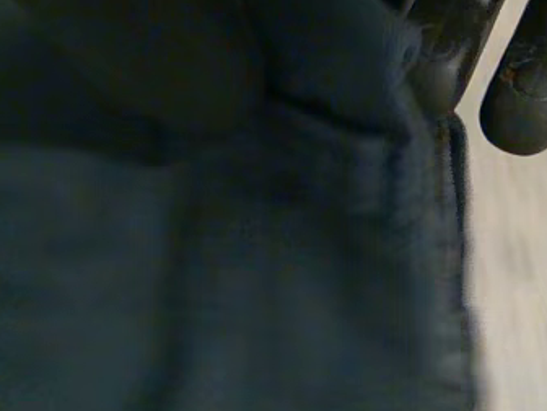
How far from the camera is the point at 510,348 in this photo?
2.028 ft

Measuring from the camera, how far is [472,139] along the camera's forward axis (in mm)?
635

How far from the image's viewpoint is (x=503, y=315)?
2.039ft

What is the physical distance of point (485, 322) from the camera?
2.070 ft
